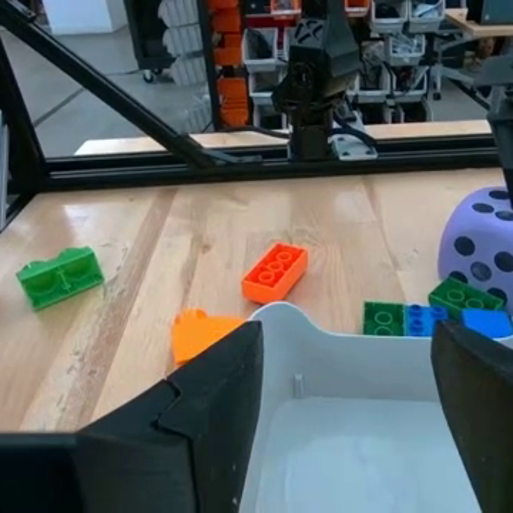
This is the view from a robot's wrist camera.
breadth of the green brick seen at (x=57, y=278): 0.04 meters
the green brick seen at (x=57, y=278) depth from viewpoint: 0.40 meters
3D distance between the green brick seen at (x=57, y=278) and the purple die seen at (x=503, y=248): 0.37 meters
